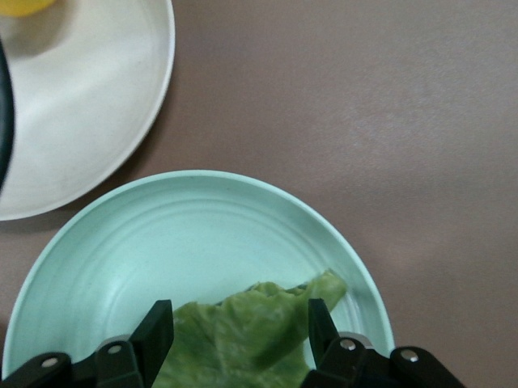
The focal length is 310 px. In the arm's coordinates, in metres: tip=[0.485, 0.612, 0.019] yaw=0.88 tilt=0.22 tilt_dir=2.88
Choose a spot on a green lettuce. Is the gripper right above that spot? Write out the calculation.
Green lettuce: pixel (241, 341)
Spot straight below the gripper: (240, 309)
Offset right in the picture ≈ 0.002 m
Offset up in the picture ≈ -0.012 m
Picture right, in the arm's axes = (cos(yaw), sin(yaw)) = (cos(0.88), sin(0.88)) = (0.637, 0.771)
Picture up, in the arm's axes = (-sin(yaw), cos(yaw)) = (-0.771, 0.637)
Move = offset right × picture right + offset up × picture up = 0.002 × (0.637, 0.771) + (-0.012) × (-0.771, 0.637) = (0.011, -0.006) m
Target = tip + move = (0.485, 0.612) + (0.011, -0.006) = (0.496, 0.606) m
Distance to move = √(0.011² + (-0.006)²) = 0.013 m
Lined up (within 0.02 m)? 0.013 < 0.02, so yes
